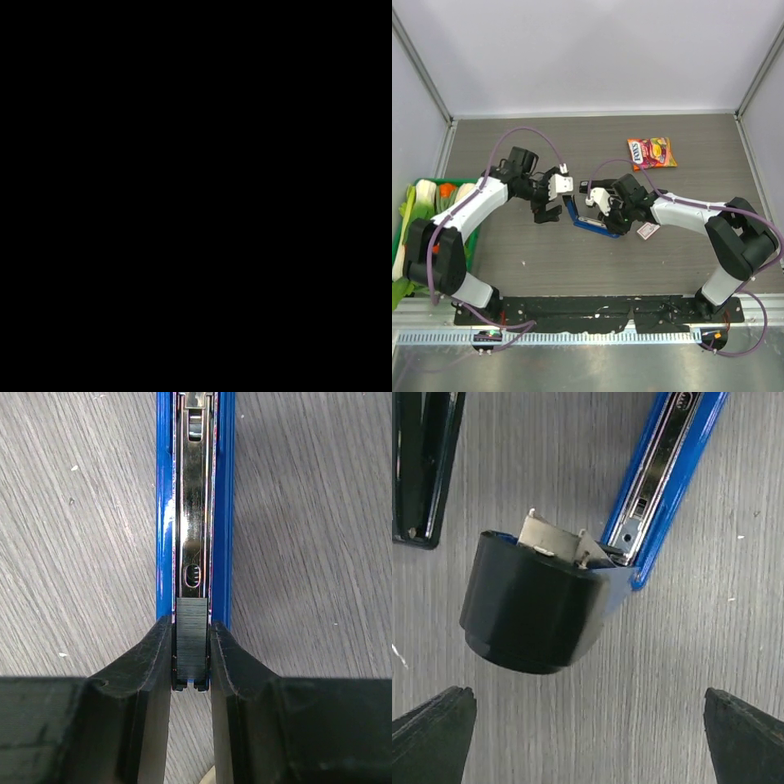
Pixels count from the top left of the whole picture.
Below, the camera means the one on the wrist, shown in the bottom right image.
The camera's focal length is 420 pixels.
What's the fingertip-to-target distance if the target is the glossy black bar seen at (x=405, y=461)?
It's 155mm.
